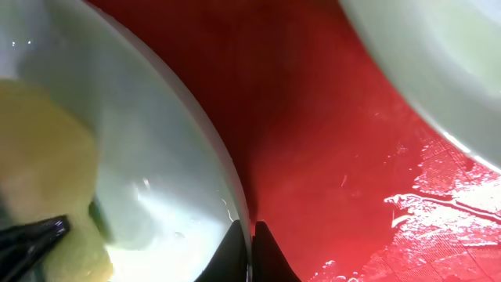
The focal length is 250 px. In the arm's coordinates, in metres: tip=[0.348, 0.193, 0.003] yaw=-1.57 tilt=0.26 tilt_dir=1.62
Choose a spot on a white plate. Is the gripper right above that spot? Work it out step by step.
White plate: at (171, 199)
Going straight down, the gripper lands at: (253, 216)
Error right in the image ≈ -0.037 m
Error up in the image ≈ 0.002 m
Image right, in the arm's axes = (cos(yaw), sin(yaw)) = (cos(-1.57), sin(-1.57)) = (0.001, -1.000)
Image up, in the arm's axes = (-sin(yaw), cos(yaw)) = (1.000, 0.001)
Move = error right × image right + error up × image up = -0.037 × (0.001, -1.000) + 0.002 × (1.000, 0.001) = (0.002, 0.037) m
Goal = tip + move = (0.348, 0.193) + (0.002, 0.037) = (0.350, 0.230) m
Length of the move = √(0.002² + 0.037²) = 0.037 m
Lined up (within 0.02 m)? 0.037 ≥ 0.02, so no
